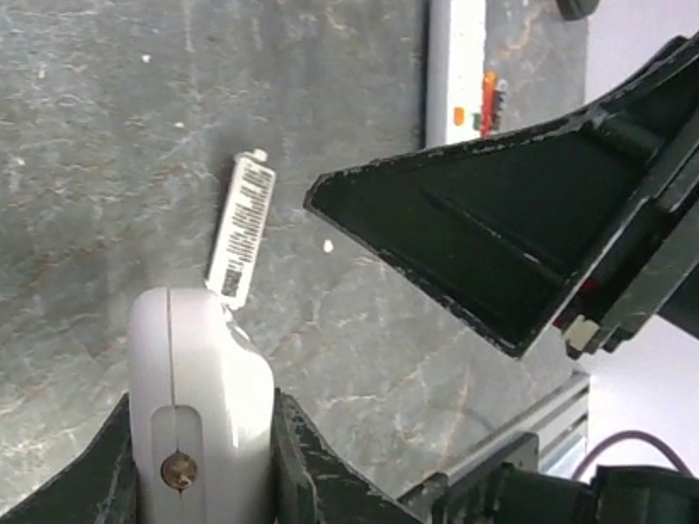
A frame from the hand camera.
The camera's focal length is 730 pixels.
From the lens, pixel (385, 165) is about 229 mm away.
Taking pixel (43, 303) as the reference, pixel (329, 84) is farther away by 138 mm.
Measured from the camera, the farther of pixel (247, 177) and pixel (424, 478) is pixel (424, 478).
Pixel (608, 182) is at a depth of 212 mm.
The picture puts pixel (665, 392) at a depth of 798 mm.
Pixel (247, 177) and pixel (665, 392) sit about 648 mm from each other.
